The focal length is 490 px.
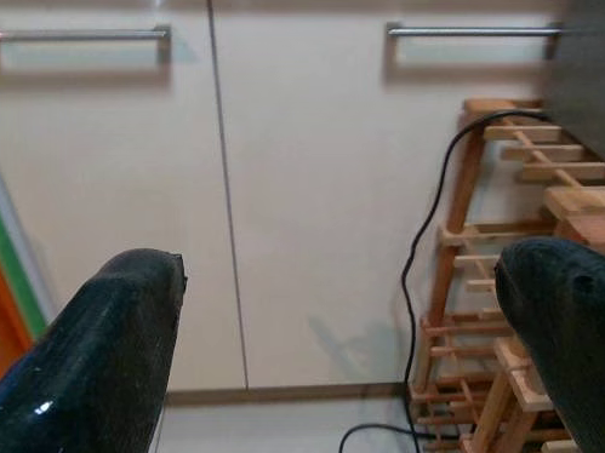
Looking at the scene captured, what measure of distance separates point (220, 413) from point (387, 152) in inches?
23.91

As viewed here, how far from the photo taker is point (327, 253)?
697 millimetres

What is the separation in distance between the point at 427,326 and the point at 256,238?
302mm

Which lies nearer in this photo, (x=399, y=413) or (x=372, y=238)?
(x=372, y=238)

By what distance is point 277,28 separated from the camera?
20.53 inches

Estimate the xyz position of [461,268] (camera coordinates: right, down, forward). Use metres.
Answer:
(0.224, 0.059, 0.686)

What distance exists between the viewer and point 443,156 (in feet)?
2.001

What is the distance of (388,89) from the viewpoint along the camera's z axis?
560mm

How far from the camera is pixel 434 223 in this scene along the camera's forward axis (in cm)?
66.3

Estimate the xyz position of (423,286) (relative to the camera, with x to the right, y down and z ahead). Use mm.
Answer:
(184, 90, 738)

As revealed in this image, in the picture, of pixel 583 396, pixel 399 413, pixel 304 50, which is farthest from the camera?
pixel 399 413

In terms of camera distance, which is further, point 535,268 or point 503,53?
point 503,53

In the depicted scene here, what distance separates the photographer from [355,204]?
64.7 cm

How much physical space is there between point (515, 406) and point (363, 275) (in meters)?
0.291

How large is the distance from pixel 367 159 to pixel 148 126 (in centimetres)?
26.7

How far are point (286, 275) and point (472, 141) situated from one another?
1.044 ft

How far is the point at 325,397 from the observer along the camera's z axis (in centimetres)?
94.4

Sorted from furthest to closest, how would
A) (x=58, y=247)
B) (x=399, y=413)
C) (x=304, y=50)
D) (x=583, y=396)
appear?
(x=399, y=413) > (x=58, y=247) > (x=304, y=50) > (x=583, y=396)

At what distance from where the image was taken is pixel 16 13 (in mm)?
500

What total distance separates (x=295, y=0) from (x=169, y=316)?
48.3 centimetres

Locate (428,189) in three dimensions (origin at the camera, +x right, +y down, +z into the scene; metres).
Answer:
(0.165, -0.048, 0.637)

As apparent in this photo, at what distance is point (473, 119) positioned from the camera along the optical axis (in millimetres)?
556

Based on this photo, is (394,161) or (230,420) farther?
(230,420)
